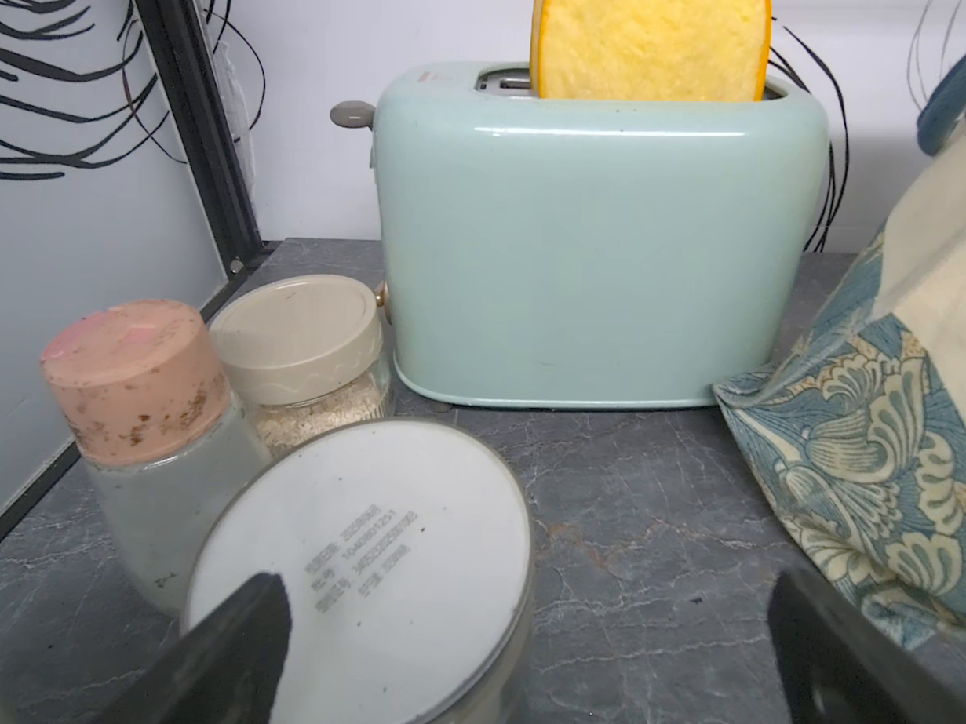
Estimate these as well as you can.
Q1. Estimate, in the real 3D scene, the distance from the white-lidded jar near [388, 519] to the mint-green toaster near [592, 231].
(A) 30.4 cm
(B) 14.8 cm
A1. B

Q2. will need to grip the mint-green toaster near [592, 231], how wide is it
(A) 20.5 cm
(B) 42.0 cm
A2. A

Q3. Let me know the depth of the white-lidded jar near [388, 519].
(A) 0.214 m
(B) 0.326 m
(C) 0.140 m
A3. C

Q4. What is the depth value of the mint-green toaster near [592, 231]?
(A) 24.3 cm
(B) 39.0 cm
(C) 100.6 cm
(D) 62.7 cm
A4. A

